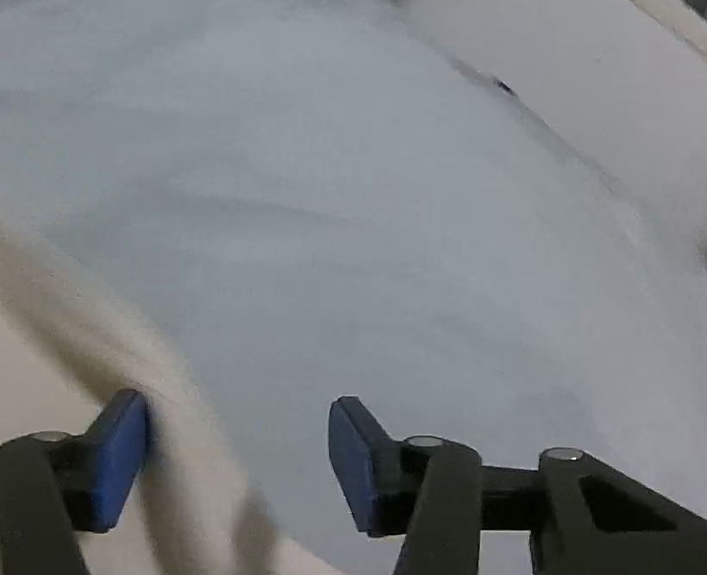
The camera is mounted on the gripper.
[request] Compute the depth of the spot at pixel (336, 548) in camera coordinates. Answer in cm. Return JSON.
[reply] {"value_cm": 18.2}
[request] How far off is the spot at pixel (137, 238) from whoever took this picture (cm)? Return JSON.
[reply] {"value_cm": 23.7}
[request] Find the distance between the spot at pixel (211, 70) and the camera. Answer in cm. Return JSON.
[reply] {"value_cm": 41.4}
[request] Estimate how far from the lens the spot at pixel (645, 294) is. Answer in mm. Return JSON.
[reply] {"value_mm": 601}
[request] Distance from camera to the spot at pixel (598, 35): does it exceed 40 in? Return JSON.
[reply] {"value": true}
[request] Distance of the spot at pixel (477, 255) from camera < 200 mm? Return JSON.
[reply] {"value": false}
